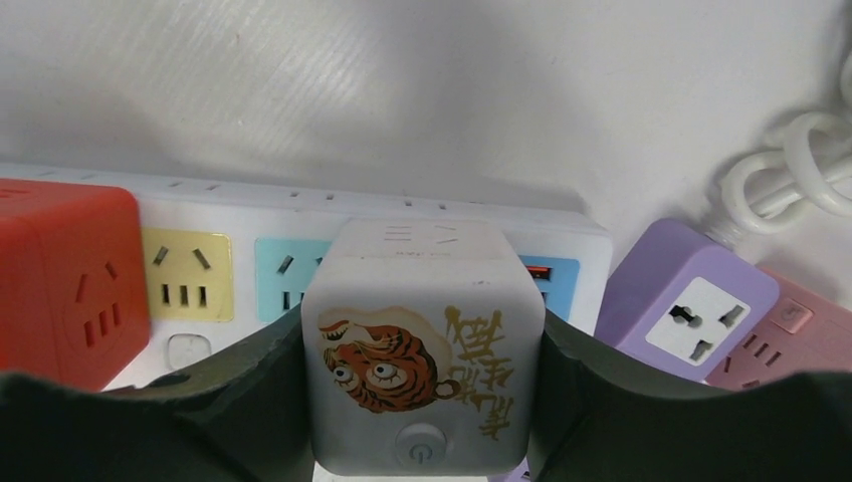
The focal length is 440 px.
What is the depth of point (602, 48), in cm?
16.3
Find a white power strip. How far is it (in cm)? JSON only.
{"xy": [249, 211], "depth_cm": 15.4}
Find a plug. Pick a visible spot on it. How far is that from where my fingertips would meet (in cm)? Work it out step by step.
Where the fingertips would meet: pixel (423, 297), depth ≈ 14.9 cm
Plug: pixel (687, 296), depth ≈ 18.1 cm
Forward = object depth - fingertip depth = 18.1 - 14.9 = 3.2 cm
Right of the fingertips ≈ 11.1 cm
Down from the fingertips ≈ 0.4 cm
Straight-line distance = √(forward² + right² + down²) = √(3.2² + 11.1² + 0.4²) = 11.6 cm
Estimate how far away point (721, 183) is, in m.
0.190
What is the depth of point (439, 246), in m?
0.116
